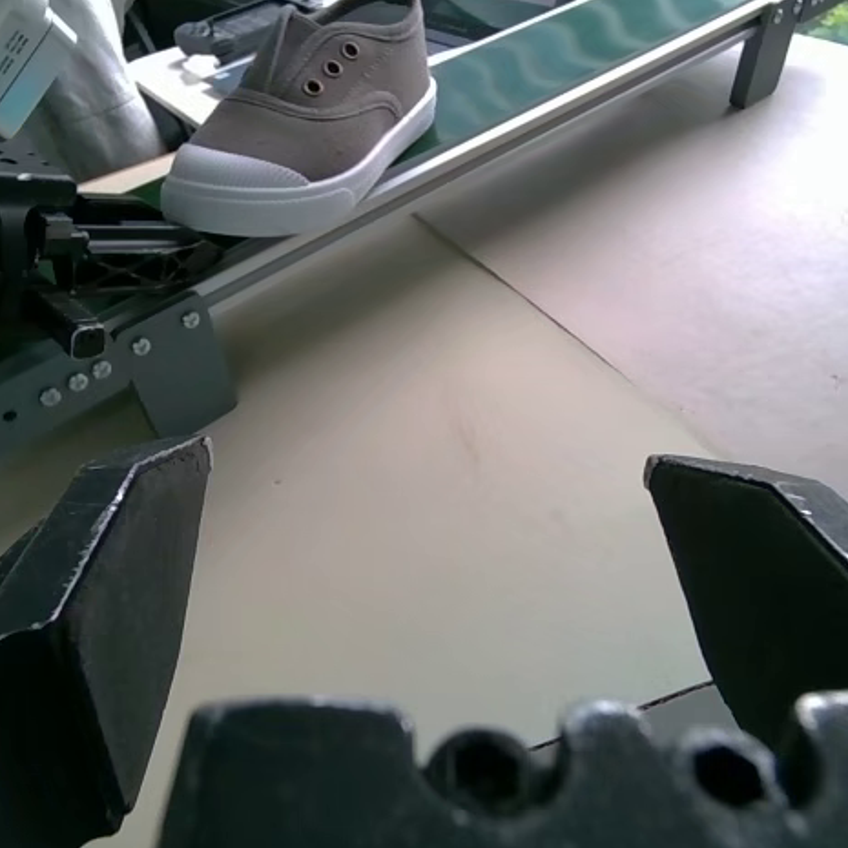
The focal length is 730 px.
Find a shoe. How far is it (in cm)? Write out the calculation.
Position in the image: (309, 123)
Edge pixels: (246, 71), (383, 172)
Size in the image = √((383 − 246)² + (172 − 71)²) = 170 px
True size ≈ 6.7 cm
Distance = focal length × true size / size in the image = 730 × 6.7 / 170 = 28.8 cm
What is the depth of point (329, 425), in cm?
30.4
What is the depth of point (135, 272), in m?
0.263
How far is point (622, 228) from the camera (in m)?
0.393
